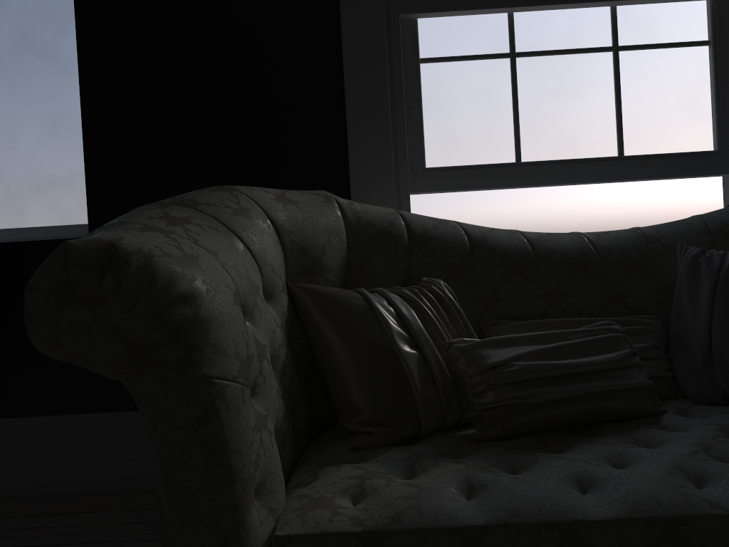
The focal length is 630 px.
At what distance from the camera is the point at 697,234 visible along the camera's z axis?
206 centimetres

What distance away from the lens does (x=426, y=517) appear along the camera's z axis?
108 centimetres

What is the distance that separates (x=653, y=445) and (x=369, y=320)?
28.0 inches

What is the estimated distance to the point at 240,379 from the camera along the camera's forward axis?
1118mm

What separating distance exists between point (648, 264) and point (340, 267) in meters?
0.99

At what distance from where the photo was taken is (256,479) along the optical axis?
1116mm

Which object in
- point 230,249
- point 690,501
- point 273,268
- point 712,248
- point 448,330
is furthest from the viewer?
point 712,248

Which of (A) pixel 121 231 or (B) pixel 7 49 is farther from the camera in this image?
(B) pixel 7 49

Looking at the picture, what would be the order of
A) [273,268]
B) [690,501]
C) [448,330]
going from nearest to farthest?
[690,501], [273,268], [448,330]

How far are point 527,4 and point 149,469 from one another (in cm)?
248

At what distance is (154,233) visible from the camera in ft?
3.92

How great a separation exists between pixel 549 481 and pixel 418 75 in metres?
1.91

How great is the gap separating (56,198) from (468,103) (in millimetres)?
1989

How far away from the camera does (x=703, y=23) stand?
103 inches

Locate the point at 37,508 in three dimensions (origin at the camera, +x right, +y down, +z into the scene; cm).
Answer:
(-130, 88, 251)

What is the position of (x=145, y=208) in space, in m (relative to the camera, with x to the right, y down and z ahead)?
(-0.49, -0.18, 1.42)

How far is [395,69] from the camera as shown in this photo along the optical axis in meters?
2.57

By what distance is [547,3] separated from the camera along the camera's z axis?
2554 mm

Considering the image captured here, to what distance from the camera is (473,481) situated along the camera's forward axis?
1204mm

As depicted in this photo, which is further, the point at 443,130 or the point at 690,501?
the point at 443,130

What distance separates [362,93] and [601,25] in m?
1.05

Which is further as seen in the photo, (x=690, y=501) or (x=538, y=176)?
(x=538, y=176)

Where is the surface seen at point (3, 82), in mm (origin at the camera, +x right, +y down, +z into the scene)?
(-1738, -977, 3037)
